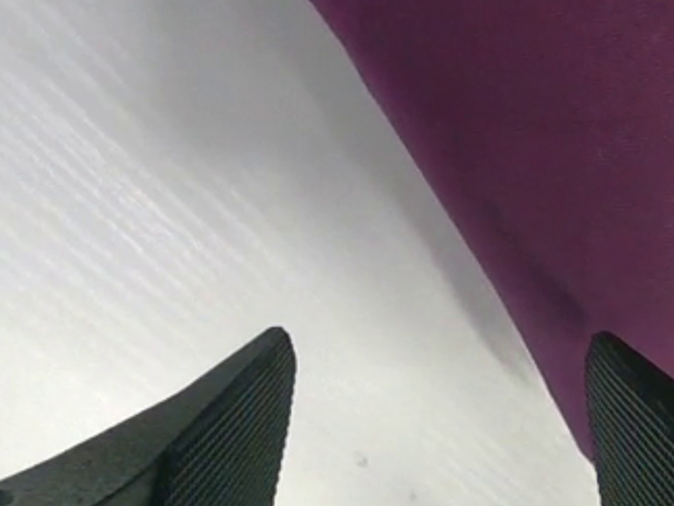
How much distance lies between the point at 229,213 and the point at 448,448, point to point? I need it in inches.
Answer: Approximately 3.9 inches.
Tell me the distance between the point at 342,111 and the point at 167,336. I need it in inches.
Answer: About 3.0 inches, straight-line.
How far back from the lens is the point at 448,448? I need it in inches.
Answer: Estimated at 9.4 inches.
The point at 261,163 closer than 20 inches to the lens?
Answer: yes
